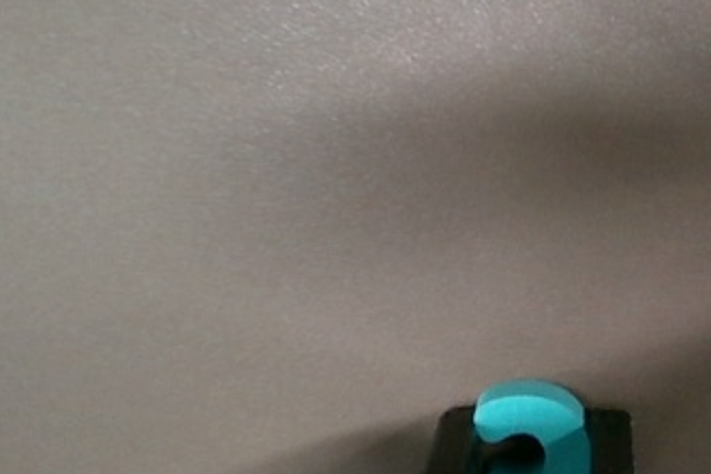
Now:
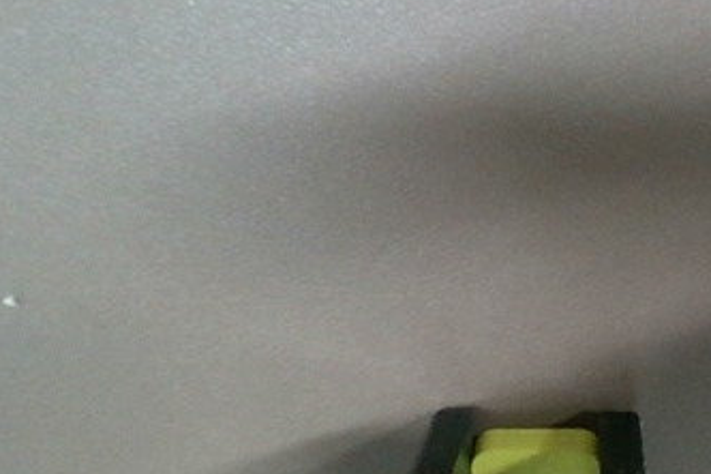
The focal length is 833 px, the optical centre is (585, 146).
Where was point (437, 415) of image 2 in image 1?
on the gripper
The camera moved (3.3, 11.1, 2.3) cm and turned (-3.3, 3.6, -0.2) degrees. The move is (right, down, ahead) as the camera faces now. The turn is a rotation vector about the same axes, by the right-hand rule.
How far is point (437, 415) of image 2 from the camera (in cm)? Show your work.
Match in image 1: it moves with the camera, so can't triangulate
Depth by eye ~ 15.7 cm
